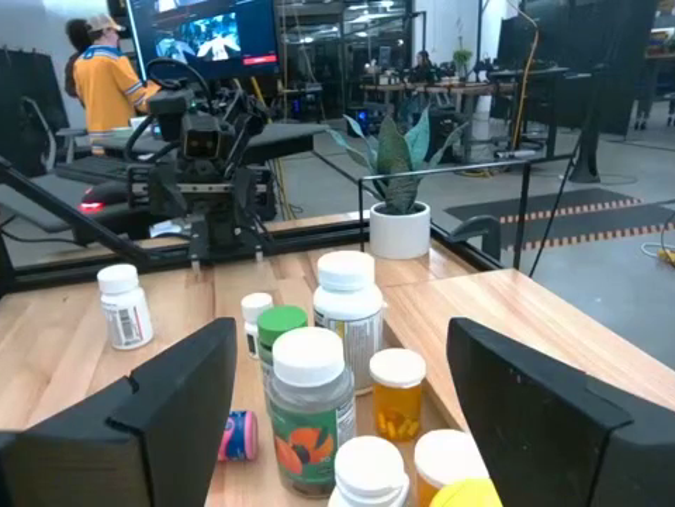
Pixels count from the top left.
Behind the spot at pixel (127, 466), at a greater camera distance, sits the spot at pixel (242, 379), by sixteen inches.
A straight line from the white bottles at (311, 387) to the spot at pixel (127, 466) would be ten inches long.
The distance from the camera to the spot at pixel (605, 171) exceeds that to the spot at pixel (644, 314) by eighty-five inches.
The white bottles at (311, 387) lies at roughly twelve inches from the camera.
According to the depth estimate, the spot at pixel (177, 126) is twenty-three inches from the camera.
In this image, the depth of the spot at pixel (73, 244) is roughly thirty-two inches.
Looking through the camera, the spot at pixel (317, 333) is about thirteen inches away.
